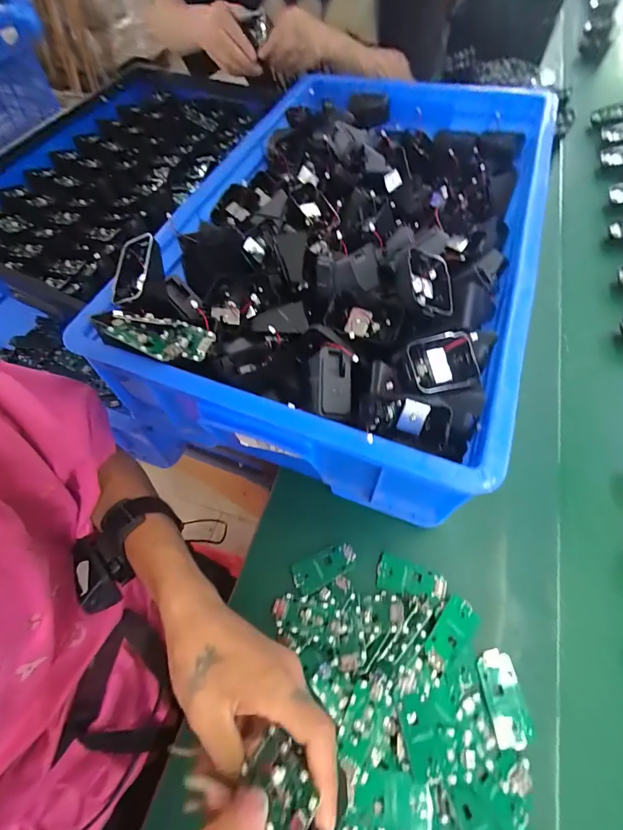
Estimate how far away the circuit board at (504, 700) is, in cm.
32.5
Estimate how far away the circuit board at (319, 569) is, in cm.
38.5
